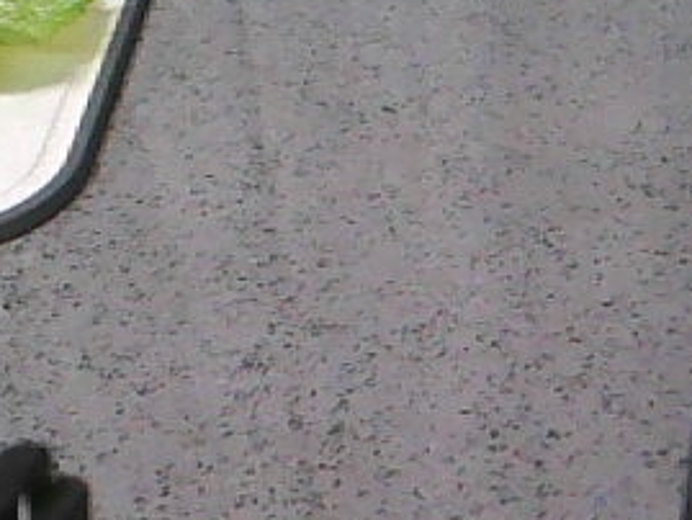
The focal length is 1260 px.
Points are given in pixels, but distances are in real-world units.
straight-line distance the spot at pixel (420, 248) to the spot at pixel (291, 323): 50 mm
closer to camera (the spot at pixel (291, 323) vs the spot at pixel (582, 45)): the spot at pixel (291, 323)
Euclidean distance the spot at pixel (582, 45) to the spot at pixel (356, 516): 234 mm
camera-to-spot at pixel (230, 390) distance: 356 mm
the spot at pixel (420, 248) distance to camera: 396 mm
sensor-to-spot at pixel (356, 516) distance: 319 mm
